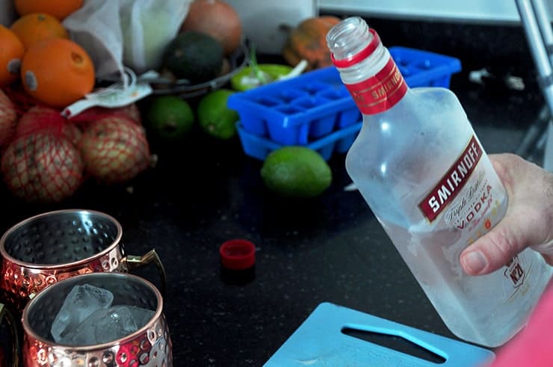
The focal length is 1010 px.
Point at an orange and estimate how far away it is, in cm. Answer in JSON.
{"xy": [57, 72], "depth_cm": 92.3}
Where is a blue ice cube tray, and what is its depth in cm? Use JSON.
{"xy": [323, 100], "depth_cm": 98.5}
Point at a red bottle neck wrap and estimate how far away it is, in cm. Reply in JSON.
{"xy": [375, 84], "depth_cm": 60.5}
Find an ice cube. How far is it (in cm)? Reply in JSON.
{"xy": [107, 325], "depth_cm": 60.2}
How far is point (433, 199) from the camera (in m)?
0.62
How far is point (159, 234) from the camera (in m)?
0.87
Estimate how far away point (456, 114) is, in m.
0.65
